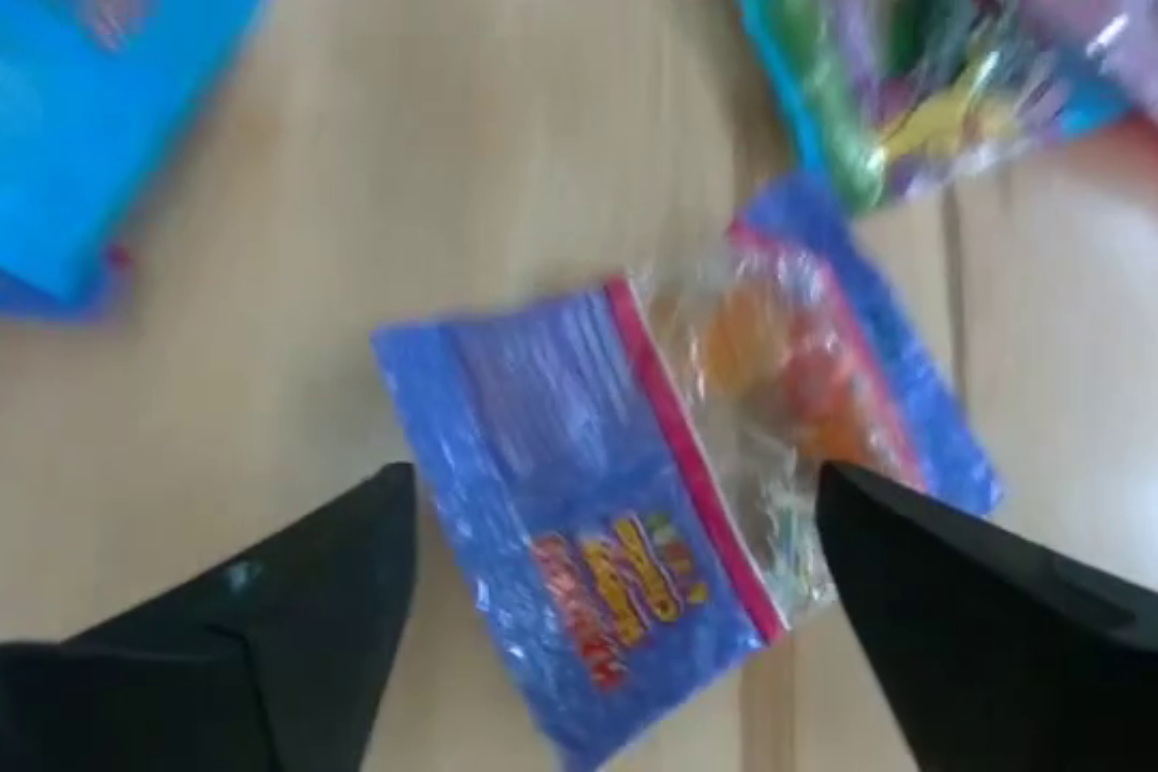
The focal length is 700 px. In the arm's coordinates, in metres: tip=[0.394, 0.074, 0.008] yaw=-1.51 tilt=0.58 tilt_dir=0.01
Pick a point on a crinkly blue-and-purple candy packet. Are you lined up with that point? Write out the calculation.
Crinkly blue-and-purple candy packet: at (680, 483)
Where the gripper would land: (634, 505)
Offset right in the picture ~ 0.008 m
Offset up in the picture ~ 0.004 m
Picture right, in the arm's axes = (cos(yaw), sin(yaw)) = (cos(-1.51), sin(-1.51)) = (0.061, -0.998)
Picture up, in the arm's axes = (-sin(yaw), cos(yaw)) = (0.998, 0.061)
Move = offset right * picture right + offset up * picture up = 0.008 * (0.061, -0.998) + 0.004 * (0.998, 0.061) = (0.004, -0.008) m
Target = tip + move = (0.394, 0.074) + (0.004, -0.008) = (0.398, 0.066) m
Length of the move = sqrt(0.004**2 + (-0.008)**2) = 0.009 m
Lined up (within 0.02 m)? 0.009 < 0.02, so yes
